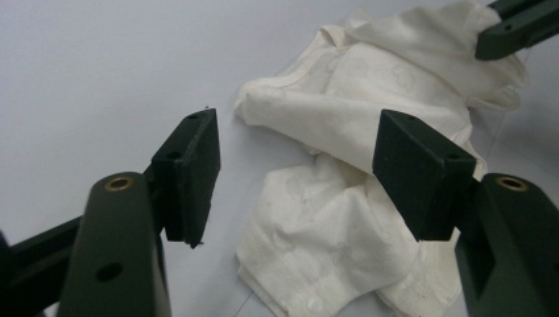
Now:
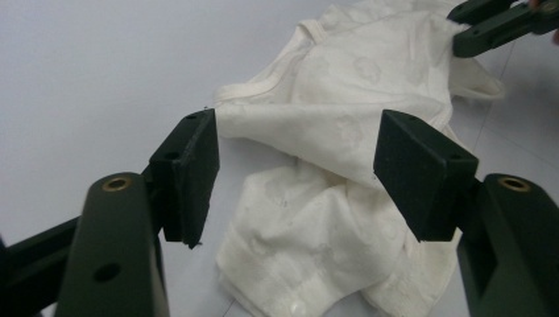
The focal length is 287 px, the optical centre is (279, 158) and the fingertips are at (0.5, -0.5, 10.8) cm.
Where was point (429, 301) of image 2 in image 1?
[444, 303]
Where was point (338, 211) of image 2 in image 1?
[358, 211]
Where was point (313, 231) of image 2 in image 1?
[332, 229]
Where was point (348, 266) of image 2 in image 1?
[366, 265]
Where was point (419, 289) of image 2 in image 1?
[435, 291]
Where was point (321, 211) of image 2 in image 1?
[341, 210]
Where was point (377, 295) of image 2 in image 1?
[393, 295]
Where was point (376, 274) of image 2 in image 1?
[394, 273]
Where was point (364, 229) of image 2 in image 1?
[384, 229]
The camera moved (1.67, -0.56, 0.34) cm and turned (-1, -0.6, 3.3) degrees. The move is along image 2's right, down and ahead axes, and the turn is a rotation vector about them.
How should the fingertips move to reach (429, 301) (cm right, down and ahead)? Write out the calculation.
Match in image 1: (444, 303)
Lens distortion: small
With the camera's turn undone = (444, 303) rotated by (1, 0.6, -3.3) degrees = (455, 288)
Disparity in x = 455 - 429 = 26 px
Pixels from centre = 455 - 279 = 176 px
Depth = (focal length * move right - pixels from centre * move ahead) / disparity = (287 * 1.67 - 176 * 0.34) / 26 = (479.29 - 59.84) / 26 = 419.45 / 26 = 16.1 cm
Right of the camera = (x - centre x) * depth / focal length = (429 - 279) * 16.1 / 287 = 8.4 cm
Down from the camera = (y - centre y) * depth / focal length = (301 - 158) * 16.1 / 287 = 8.0 cm
From the fingertips = (right, down, depth) - fingertips = (8.4, 8.0, 16.1) - (0.5, -0.5, 10.8) = (7.9, 8.5, 5.3) cm
Between the fingers? no
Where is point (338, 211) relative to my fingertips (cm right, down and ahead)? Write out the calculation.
Match in image 1: (358, 211)
Lens distortion: small
With the camera's turn undone = (358, 211) rotated by (1, 0.6, -3.3) degrees = (364, 201)
Disparity in x = 364 - 338 = 26 px
Pixels from centre = 364 - 279 = 85 px
Depth = (focal length * move right - pixels from centre * move ahead) / disparity = (287 * 1.67 - 85 * 0.34) / 26 = (479.29 - 28.9) / 26 = 450.39 / 26 = 17.3 cm
Right of the camera = (x - centre x) * depth / focal length = (338 - 279) * 17.3 / 287 = 3.6 cm
Down from the camera = (y - centre y) * depth / focal length = (211 - 158) * 17.3 / 287 = 3.2 cm
From the fingertips = (right, down, depth) - fingertips = (3.6, 3.2, 17.3) - (0.5, -0.5, 10.8) = (3.1, 3.7, 6.5) cm
Between the fingers? no
